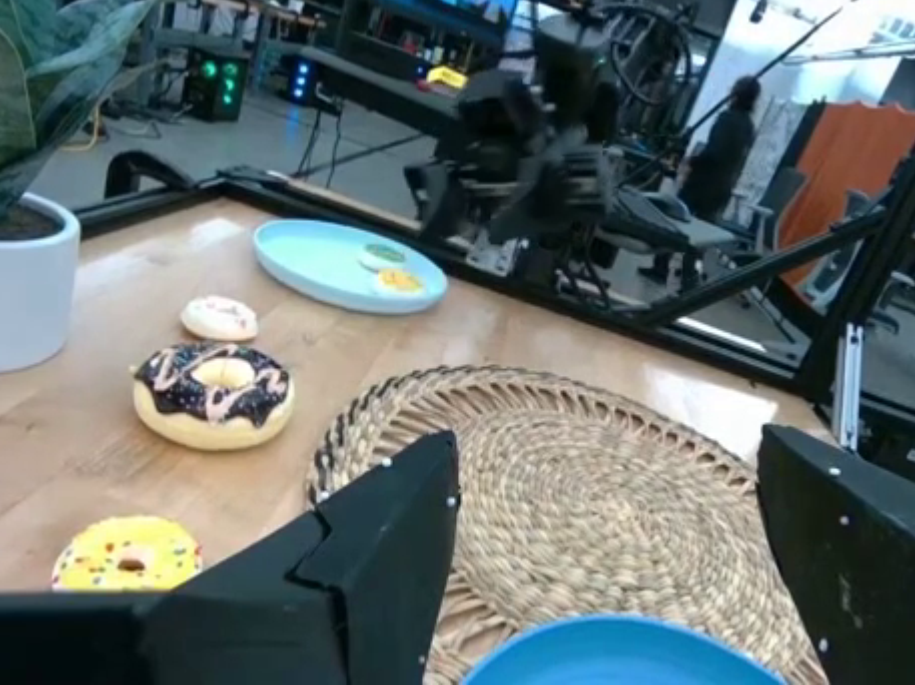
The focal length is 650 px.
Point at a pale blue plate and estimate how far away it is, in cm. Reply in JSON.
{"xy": [309, 251], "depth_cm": 62.9}
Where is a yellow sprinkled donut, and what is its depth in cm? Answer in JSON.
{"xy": [135, 553], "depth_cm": 25.6}
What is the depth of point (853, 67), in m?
4.419
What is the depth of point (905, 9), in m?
4.259
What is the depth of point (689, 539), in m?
0.413
